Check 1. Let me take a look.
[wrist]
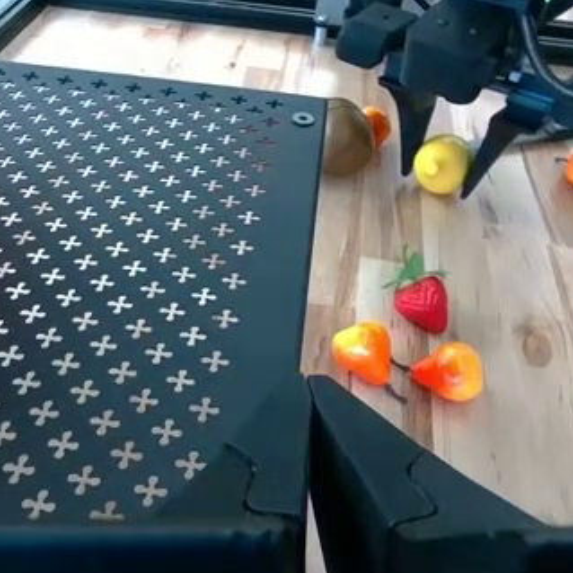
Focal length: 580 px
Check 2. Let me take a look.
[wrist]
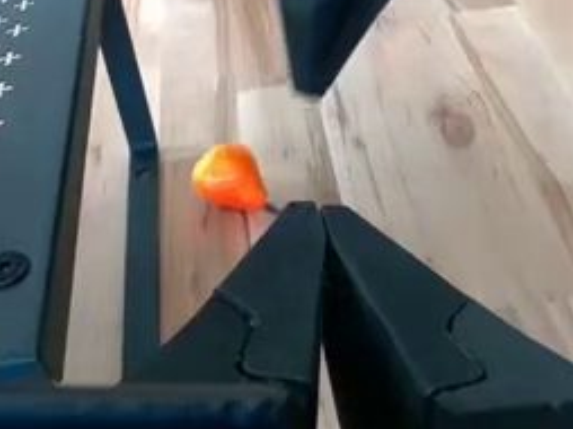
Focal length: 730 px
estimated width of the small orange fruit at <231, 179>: 3 centimetres
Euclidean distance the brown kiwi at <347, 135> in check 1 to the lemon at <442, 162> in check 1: 7 centimetres
